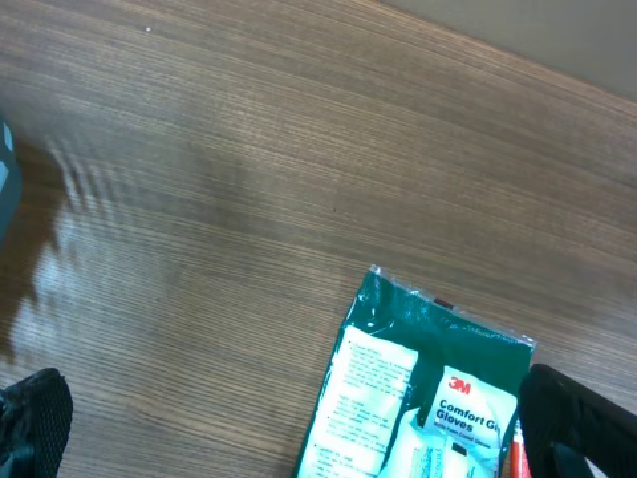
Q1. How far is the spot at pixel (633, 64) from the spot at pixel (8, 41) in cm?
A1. 52.9 cm.

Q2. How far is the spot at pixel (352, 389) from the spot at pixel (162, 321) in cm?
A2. 13.3 cm.

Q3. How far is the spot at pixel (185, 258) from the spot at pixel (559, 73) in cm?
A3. 38.7 cm.

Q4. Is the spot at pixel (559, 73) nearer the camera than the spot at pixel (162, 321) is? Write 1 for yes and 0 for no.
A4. 0

